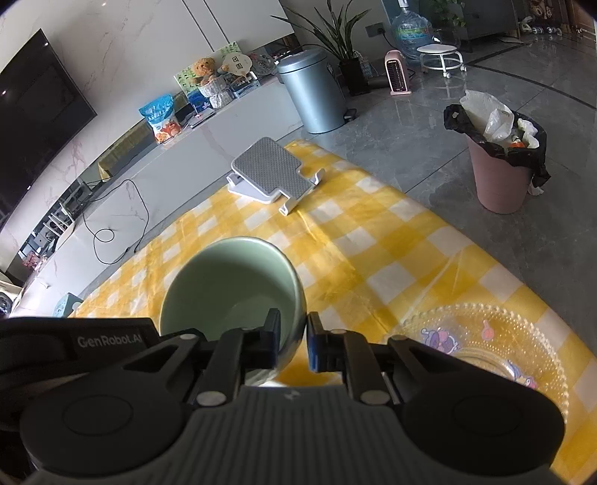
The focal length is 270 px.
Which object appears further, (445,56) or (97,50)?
(445,56)

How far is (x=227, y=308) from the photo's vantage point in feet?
0.587

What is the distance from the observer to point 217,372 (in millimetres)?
66

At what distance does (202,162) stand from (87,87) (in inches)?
32.99

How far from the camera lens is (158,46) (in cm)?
105.7

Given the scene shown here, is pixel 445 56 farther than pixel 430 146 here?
Yes

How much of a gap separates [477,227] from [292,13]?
60.58 inches

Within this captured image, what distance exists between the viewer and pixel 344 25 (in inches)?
47.40

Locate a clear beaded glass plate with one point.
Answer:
(488, 342)

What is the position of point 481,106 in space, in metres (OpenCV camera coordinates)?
(0.464, -0.357, 0.506)

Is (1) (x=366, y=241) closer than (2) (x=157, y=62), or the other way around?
(1) (x=366, y=241)

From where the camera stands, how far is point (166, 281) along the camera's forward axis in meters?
0.327

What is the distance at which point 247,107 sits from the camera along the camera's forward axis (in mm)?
1267

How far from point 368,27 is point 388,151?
1.258 meters

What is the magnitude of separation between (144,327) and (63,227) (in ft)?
5.807

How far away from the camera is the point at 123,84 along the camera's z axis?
1.089 meters

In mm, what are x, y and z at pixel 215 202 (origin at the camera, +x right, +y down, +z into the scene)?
(-117, -73, 402)

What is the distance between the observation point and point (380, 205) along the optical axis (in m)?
0.265
